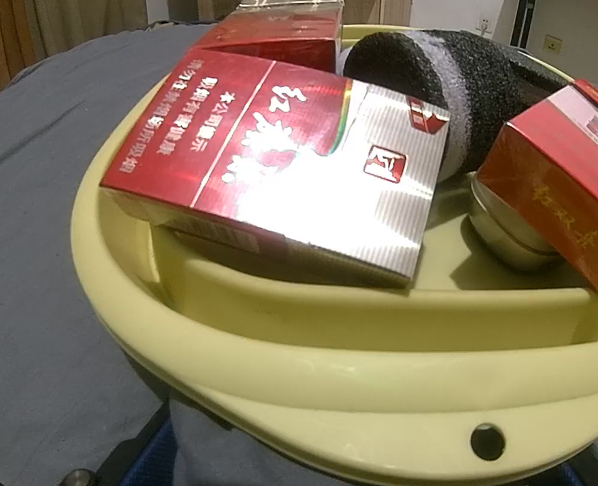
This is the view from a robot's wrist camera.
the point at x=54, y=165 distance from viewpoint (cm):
21
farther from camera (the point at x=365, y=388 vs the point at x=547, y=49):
point at x=547, y=49
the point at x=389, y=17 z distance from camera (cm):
157
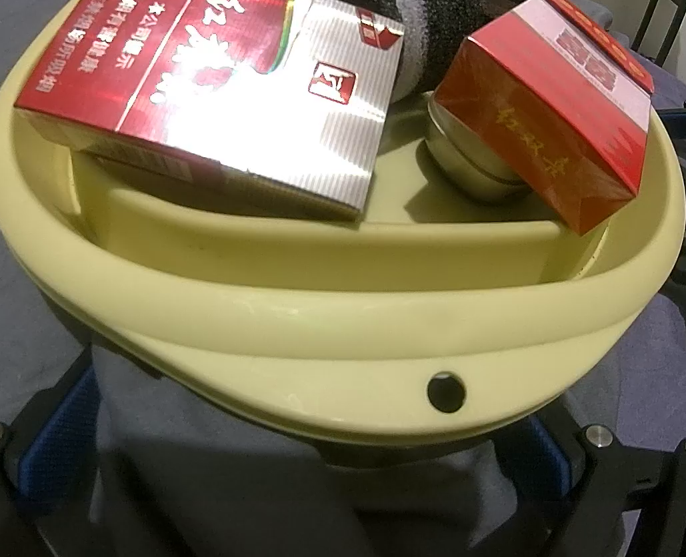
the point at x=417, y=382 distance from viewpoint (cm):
6
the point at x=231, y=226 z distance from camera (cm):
8
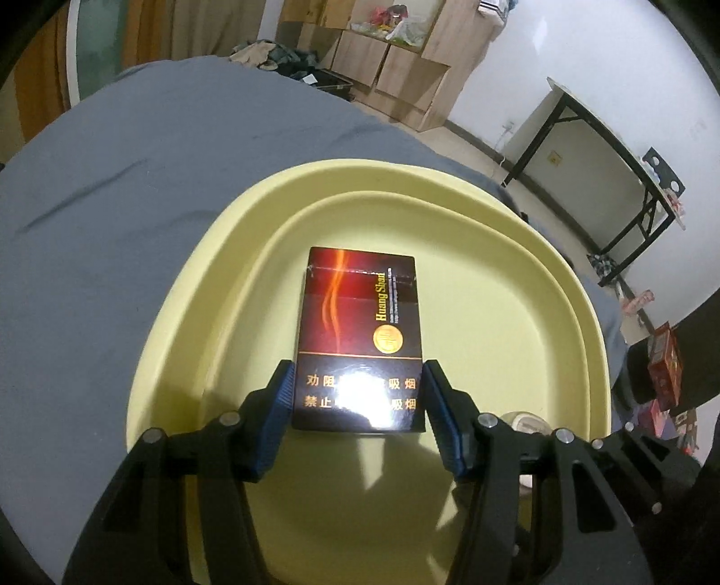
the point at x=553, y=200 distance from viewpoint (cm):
166
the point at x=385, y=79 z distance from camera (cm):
125
